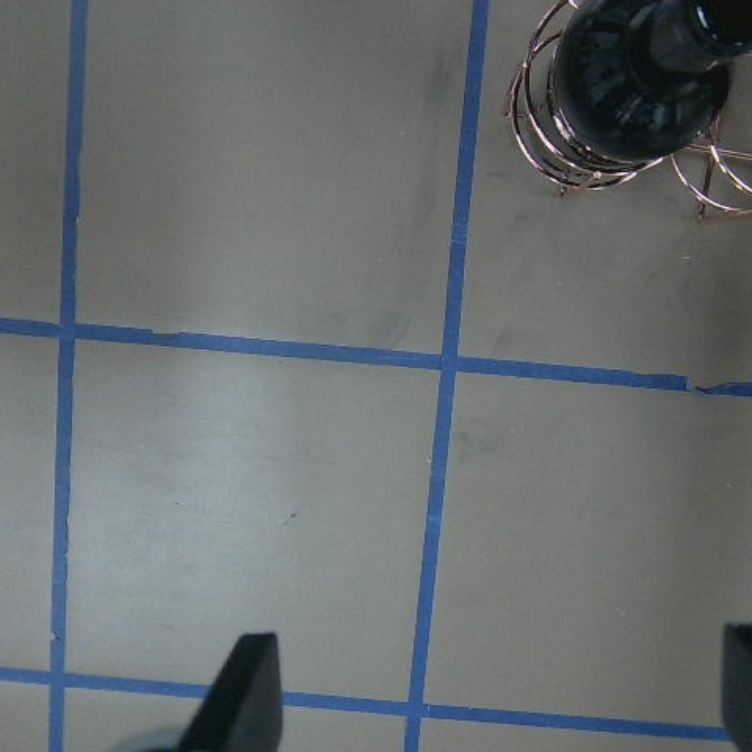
distance camera to the bottle @ column 638, row 74 - 0.27 m
the bottle @ column 638, row 74 vertical offset from gripper line, end-effector frame - up 0.16 m
the bottle @ column 638, row 74 sideways distance from gripper - right 0.06 m
